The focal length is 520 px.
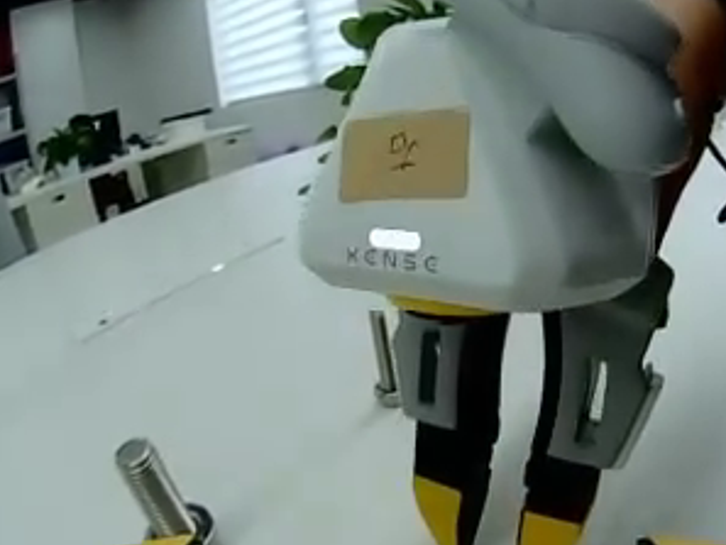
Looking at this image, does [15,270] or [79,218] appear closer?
[15,270]

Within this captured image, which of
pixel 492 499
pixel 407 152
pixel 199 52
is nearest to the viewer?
pixel 407 152

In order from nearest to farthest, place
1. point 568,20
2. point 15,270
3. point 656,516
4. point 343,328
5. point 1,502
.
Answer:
point 568,20, point 656,516, point 1,502, point 343,328, point 15,270

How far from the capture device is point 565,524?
0.143 m

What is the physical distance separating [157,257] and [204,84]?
4.343 metres

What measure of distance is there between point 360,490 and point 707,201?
0.631m

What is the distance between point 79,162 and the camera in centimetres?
299.1

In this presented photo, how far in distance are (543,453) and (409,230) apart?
0.333ft

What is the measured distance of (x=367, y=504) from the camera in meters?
0.230

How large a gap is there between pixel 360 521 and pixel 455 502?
0.072 meters

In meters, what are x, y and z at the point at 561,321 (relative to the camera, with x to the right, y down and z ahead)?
(0.054, 0.013, 0.133)

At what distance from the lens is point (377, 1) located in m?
2.970

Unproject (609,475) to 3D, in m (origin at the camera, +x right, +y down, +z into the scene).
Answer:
(0.118, 0.097, 0.215)

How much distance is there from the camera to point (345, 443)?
275mm

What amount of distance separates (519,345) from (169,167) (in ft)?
12.032

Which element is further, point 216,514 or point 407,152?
point 216,514

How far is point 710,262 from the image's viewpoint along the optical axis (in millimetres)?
416

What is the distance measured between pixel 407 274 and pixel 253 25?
4385 mm

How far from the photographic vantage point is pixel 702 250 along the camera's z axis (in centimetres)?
44.4

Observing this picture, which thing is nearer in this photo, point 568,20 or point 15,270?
point 568,20

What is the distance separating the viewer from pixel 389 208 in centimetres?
8.5

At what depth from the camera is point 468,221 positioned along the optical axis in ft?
0.255

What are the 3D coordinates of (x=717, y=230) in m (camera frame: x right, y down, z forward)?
(0.399, -0.057, 0.489)
